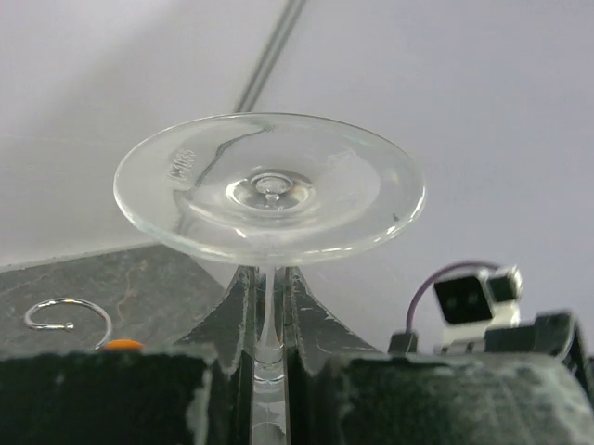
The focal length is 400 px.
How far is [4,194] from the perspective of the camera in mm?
598

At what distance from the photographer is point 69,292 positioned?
676mm

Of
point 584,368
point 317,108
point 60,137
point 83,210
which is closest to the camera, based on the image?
point 584,368

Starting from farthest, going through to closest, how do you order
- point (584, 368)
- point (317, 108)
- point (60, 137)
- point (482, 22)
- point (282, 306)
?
point (317, 108), point (482, 22), point (60, 137), point (584, 368), point (282, 306)

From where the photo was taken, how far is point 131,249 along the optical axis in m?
0.865

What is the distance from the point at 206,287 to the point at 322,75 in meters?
0.520

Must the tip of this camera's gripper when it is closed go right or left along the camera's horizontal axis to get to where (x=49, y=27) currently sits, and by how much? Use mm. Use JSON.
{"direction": "left", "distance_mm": 322}

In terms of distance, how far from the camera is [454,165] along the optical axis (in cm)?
71.7

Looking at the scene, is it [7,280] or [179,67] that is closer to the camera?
[7,280]

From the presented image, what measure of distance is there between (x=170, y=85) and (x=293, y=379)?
0.770 metres

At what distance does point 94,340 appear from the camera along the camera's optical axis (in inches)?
24.55

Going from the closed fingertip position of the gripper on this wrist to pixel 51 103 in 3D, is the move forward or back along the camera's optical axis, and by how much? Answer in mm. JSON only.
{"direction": "forward", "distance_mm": 426}

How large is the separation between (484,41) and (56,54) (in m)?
0.665

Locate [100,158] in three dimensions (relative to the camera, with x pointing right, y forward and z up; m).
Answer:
(-0.351, 0.698, 0.113)

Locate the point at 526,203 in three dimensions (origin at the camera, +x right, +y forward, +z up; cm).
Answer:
(37.6, 66.9, 3.1)

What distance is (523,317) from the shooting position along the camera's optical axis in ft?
2.245

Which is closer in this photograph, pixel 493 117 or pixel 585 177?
pixel 585 177

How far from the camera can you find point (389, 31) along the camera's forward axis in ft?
2.457

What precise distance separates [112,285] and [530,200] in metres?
0.754

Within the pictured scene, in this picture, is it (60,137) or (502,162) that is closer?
(60,137)

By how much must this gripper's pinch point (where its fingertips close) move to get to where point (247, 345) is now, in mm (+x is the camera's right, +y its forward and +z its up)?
(-2, -71, -5)

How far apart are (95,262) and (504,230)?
756 millimetres

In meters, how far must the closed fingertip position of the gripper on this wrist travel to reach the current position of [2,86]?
0.565

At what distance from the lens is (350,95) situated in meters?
0.794

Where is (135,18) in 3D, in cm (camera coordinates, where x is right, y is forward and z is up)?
(-24.8, 60.1, 31.4)

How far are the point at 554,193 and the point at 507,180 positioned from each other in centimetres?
7.1

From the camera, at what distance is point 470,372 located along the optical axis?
3.3 cm
